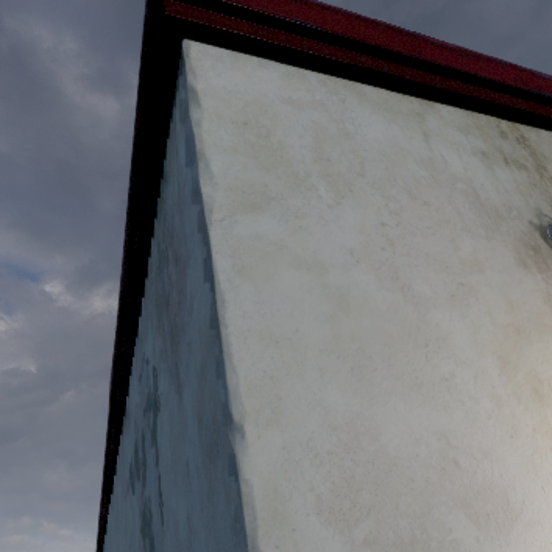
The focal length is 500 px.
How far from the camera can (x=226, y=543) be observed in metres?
0.90

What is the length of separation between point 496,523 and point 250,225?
0.83m

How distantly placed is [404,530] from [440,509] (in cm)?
10

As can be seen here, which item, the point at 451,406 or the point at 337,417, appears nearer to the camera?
the point at 337,417

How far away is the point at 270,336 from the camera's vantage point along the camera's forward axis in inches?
40.3

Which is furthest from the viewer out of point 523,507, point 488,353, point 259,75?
point 259,75

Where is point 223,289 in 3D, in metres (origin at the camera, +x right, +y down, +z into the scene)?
(-0.11, 0.03, 1.06)

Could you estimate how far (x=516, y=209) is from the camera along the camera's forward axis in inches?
63.5

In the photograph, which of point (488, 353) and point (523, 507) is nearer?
point (523, 507)

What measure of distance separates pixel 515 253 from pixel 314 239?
2.20 feet

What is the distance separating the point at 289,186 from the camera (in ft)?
4.33

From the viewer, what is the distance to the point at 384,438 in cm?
95

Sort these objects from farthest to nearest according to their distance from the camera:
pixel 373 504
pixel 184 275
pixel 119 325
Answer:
pixel 119 325 → pixel 184 275 → pixel 373 504

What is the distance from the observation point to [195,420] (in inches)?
47.8

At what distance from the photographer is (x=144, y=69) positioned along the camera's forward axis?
1.72 meters

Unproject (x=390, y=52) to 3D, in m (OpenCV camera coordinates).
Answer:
(0.39, -0.74, 1.76)

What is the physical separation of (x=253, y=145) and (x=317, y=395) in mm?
708

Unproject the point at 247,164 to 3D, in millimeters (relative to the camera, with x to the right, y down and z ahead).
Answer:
(-67, -271, 1317)

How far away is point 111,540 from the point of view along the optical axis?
5.34 metres

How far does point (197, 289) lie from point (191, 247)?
145 millimetres

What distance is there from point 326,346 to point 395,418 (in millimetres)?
208

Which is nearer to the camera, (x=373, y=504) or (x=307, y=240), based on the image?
(x=373, y=504)

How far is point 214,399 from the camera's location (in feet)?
3.40
